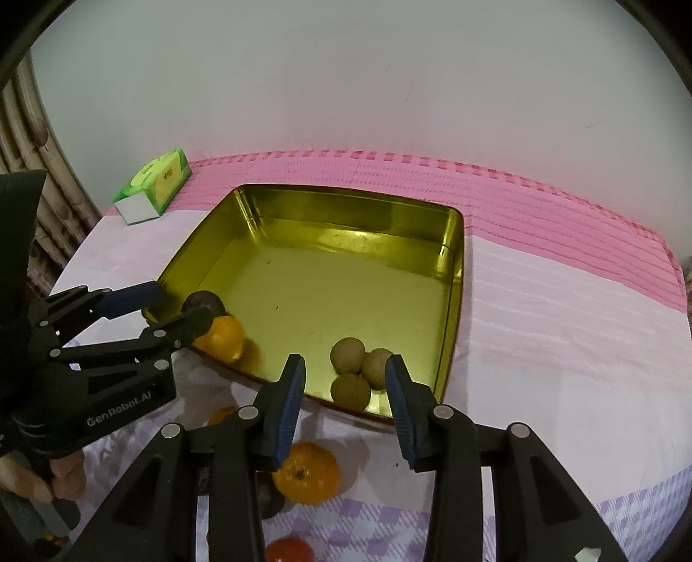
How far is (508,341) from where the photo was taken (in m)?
0.185

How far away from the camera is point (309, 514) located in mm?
131

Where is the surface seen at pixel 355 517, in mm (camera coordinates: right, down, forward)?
(8, 146, 128)

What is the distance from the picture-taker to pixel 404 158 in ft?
1.137

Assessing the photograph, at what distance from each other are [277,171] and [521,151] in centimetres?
36.3

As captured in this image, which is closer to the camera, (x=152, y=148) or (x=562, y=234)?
(x=562, y=234)

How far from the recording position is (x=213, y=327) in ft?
0.580

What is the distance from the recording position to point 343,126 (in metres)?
0.343

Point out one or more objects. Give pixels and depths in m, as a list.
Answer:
- checked cloth (540, 328): 0.187 m

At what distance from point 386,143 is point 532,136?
0.724 ft

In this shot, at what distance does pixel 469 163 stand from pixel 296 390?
1.255 feet

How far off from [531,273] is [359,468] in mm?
234

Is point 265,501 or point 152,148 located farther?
point 152,148

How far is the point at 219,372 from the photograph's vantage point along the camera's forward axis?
196 mm

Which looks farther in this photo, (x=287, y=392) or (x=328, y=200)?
(x=328, y=200)

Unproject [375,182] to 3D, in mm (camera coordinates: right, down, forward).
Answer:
(40, -142, 321)

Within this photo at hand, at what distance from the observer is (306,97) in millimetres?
314

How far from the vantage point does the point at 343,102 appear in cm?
31.1
